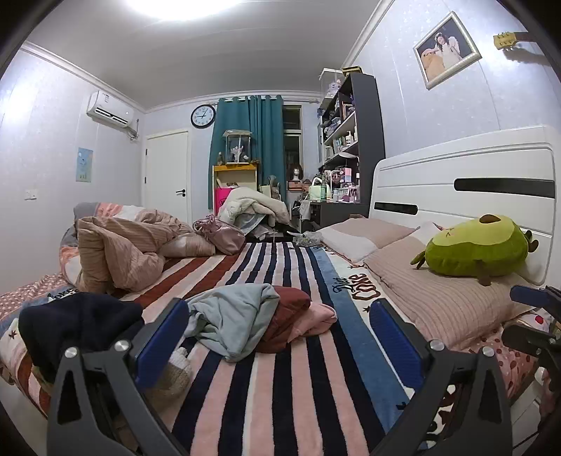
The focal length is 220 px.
- closer one (the point at (x=367, y=388), the rumpled tan duvet): the point at (x=367, y=388)
- farther target (the point at (x=286, y=380), the point at (x=415, y=183)): the point at (x=415, y=183)
